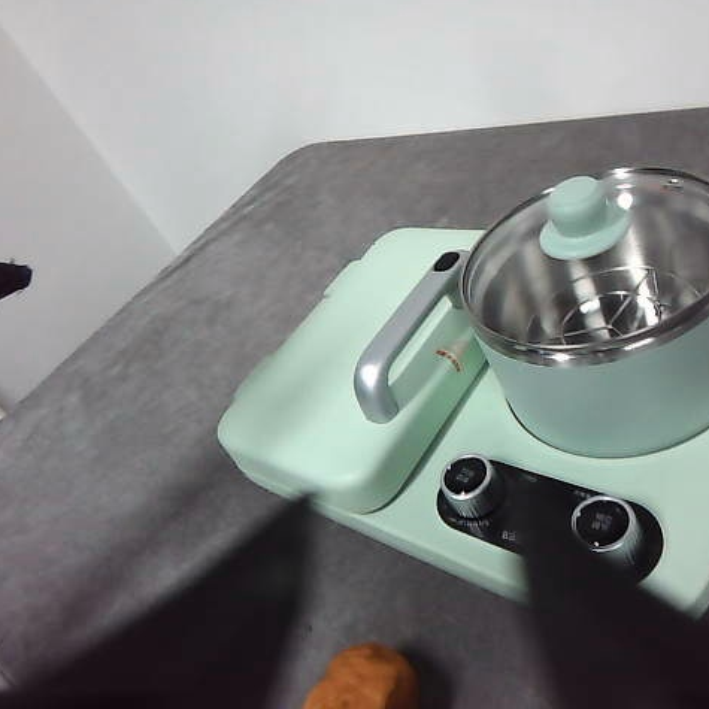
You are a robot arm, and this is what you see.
Report the distance the lid at (603,267) lies ahead of the fingertips along the gripper's heading. -> about 26.8 centimetres
Should the TCP slide left or right to align with the lid at (603,267)? -> right
